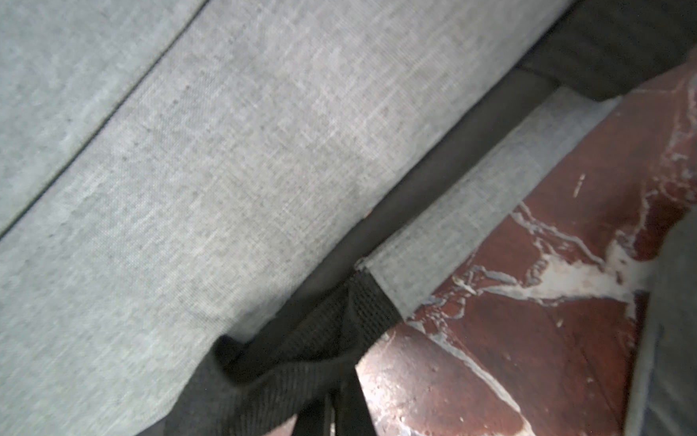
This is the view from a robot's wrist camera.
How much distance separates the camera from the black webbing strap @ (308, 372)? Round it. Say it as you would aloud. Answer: Three inches.
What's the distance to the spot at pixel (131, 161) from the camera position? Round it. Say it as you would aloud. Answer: Three inches.
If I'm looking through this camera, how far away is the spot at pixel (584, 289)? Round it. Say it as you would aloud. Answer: Four inches.
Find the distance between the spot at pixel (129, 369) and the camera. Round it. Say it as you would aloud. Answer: Three inches.
